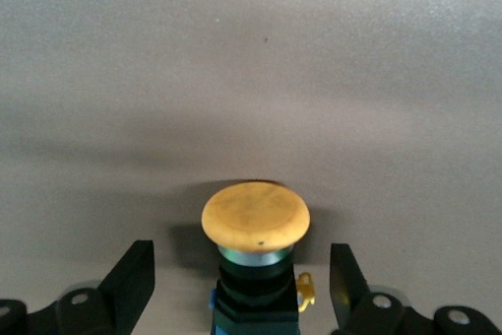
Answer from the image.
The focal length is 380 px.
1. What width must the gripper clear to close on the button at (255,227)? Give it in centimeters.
3.9
